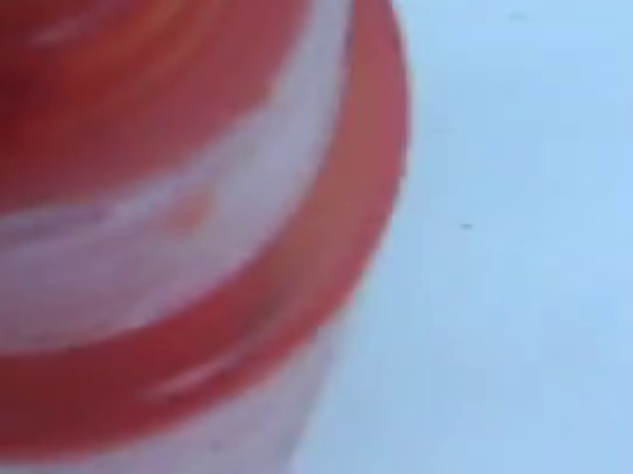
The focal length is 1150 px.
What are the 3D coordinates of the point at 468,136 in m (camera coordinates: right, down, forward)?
(0.036, -0.024, 0.272)

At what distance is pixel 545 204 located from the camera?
0.268 metres

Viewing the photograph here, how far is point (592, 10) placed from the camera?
28.8cm

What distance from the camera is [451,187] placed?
267 millimetres

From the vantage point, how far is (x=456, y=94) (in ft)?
0.906

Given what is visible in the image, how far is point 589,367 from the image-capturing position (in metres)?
0.254

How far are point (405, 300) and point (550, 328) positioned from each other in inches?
1.28

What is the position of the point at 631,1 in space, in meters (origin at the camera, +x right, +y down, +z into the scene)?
(0.078, -0.058, 0.289)

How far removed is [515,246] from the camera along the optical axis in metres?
0.263

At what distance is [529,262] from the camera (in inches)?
10.33

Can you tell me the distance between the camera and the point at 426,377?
0.823 feet

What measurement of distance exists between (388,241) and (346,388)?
0.117 feet

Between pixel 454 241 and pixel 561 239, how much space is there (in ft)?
0.081
